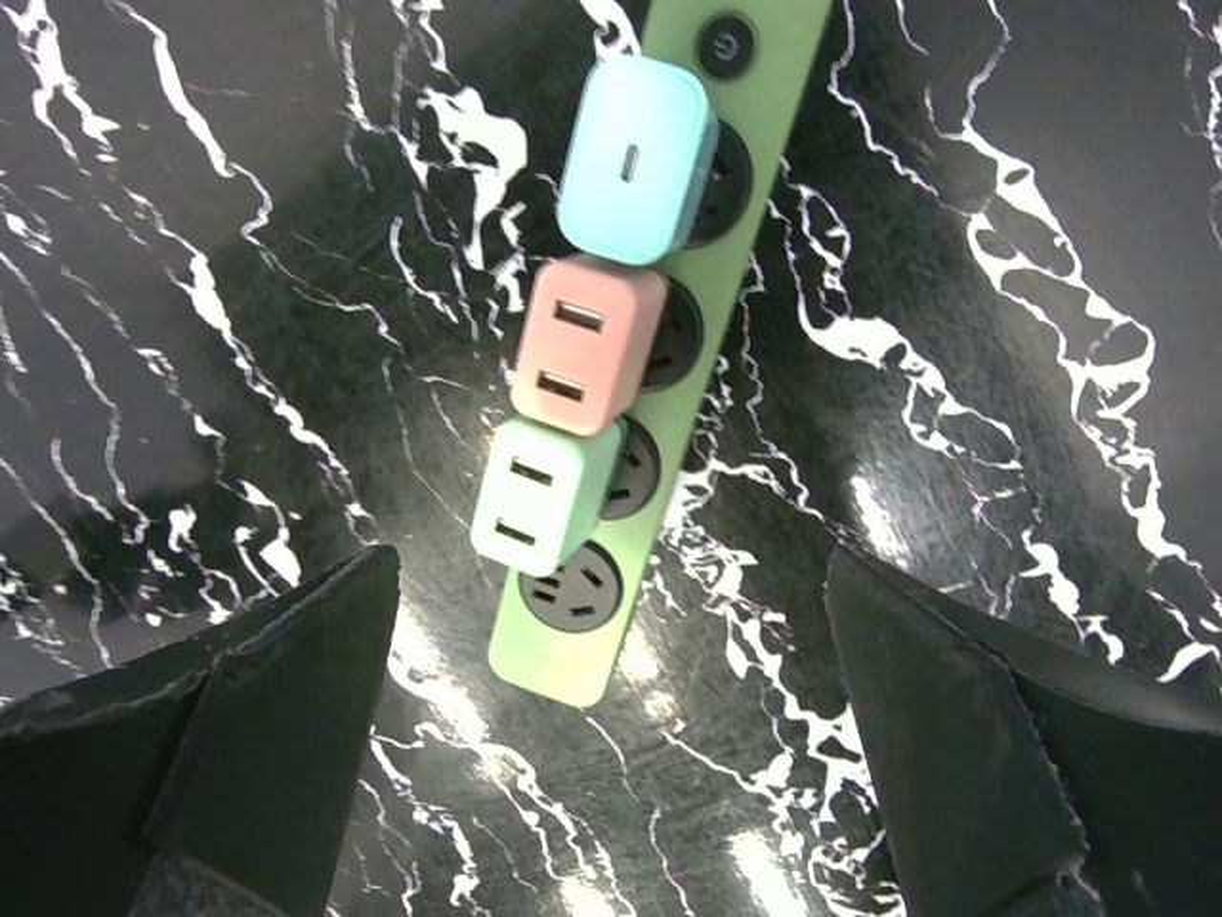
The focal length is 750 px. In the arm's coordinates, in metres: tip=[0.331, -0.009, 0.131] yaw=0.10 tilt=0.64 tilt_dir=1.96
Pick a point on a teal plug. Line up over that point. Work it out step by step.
Teal plug: at (646, 128)
Where the gripper would land: (672, 452)
Gap right in the image ≈ 0.001 m
Gap up in the image ≈ 0.086 m
Image right, in the arm's axes = (cos(yaw), sin(yaw)) = (cos(0.10), sin(0.10)) = (0.995, 0.100)
Image up, in the arm's axes = (-sin(yaw), cos(yaw)) = (-0.100, 0.995)
Move = gap right × image right + gap up × image up = 0.001 × (0.995, 0.100) + 0.086 × (-0.100, 0.995) = (-0.008, 0.086) m
Goal = tip + move = (0.331, -0.009) + (-0.008, 0.086) = (0.323, 0.077) m
Distance to move = √((-0.008)² + 0.086²) = 0.086 m
Lined up already (within 0.02 m)? 0.086 ≥ 0.02, so no
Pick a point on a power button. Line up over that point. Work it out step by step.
Power button: at (728, 39)
Where the gripper would land: (672, 452)
Gap right in the image ≈ 0.015 m
Gap up in the image ≈ 0.115 m
Image right, in the arm's axes = (cos(yaw), sin(yaw)) = (cos(0.10), sin(0.10)) = (0.995, 0.100)
Image up, in the arm's axes = (-sin(yaw), cos(yaw)) = (-0.100, 0.995)
Move = gap right × image right + gap up × image up = 0.015 × (0.995, 0.100) + 0.115 × (-0.100, 0.995) = (0.003, 0.116) m
Goal = tip + move = (0.331, -0.009) + (0.003, 0.116) = (0.334, 0.107) m
Distance to move = √(0.003² + 0.116²) = 0.116 m
Lined up already (within 0.02 m)? 0.116 ≥ 0.02, so no
